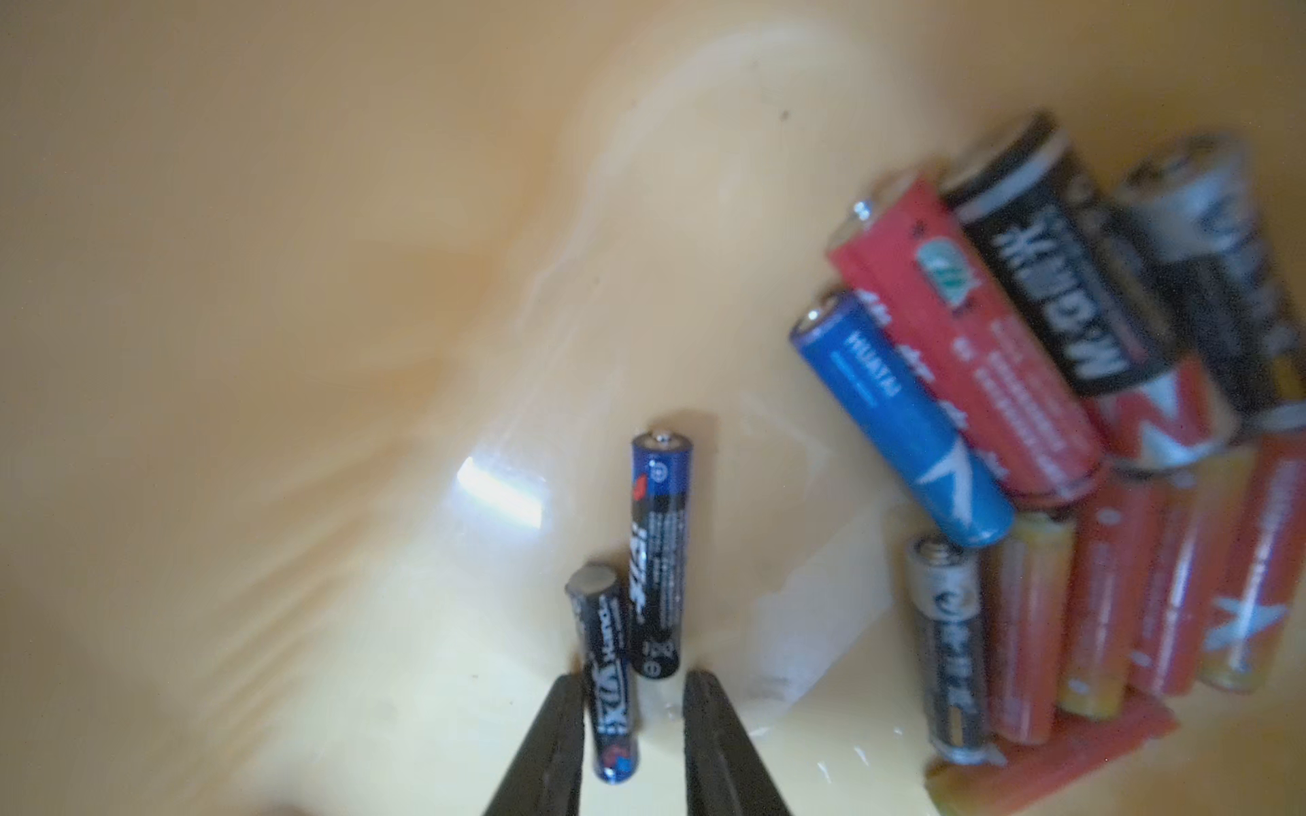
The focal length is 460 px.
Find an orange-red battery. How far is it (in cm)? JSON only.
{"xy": [1117, 536], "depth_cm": 6.8}
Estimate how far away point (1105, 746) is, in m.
0.081
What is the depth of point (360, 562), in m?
0.093
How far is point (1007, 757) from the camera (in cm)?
8.8
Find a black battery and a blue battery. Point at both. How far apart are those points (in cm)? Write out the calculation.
Black battery: at (1049, 233), depth ≈ 5.6 cm
Blue battery: at (836, 335), depth ≈ 6.4 cm
Offset in the image plane ≈ 2.5 cm
Depth offset = 6.4 - 5.6 = 0.8 cm
Straight-line distance = √(offset in the image plane² + depth offset²) = √(2.5² + 0.8²) = 2.6 cm
